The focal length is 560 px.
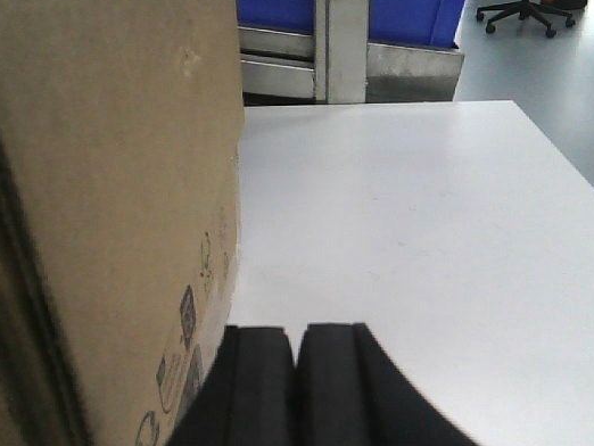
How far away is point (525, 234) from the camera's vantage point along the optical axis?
45.3 centimetres

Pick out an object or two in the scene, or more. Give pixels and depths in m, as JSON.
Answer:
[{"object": "silver upright post", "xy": [340, 24], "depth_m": 0.650}]

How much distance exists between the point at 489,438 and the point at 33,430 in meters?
0.247

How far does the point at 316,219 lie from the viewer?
48.0 cm

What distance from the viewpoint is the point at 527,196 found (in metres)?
0.502

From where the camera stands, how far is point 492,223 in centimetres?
46.7

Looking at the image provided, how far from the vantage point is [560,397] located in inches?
12.67

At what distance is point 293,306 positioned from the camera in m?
0.388

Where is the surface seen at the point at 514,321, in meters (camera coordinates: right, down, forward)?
(0.141, 0.064, 0.372)

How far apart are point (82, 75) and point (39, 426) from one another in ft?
0.249

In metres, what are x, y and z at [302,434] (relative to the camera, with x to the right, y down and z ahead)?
(0.001, 0.029, 0.080)

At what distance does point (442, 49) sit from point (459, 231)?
34.9cm

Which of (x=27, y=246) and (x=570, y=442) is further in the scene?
(x=570, y=442)

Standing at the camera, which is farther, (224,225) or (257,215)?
(257,215)

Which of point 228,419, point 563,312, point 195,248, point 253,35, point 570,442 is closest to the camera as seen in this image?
point 228,419

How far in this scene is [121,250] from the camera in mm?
146

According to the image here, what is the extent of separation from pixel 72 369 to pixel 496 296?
0.328m

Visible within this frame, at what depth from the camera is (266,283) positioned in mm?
410
